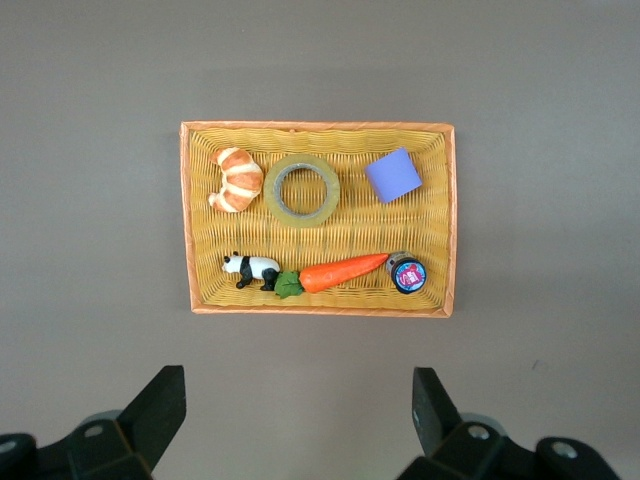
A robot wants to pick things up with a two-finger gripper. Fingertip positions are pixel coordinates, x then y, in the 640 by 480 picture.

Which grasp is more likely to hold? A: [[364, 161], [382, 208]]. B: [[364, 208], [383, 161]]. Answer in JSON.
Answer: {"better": "A", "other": "finger_hits_object"}

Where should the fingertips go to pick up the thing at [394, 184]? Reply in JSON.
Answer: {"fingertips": [[366, 190], [415, 163]]}

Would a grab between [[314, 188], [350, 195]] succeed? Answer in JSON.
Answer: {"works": true}

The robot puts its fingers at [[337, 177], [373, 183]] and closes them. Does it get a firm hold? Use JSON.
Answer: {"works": false, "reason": "finger_hits_object"}

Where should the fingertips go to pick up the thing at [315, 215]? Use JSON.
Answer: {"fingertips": [[289, 231], [298, 205]]}

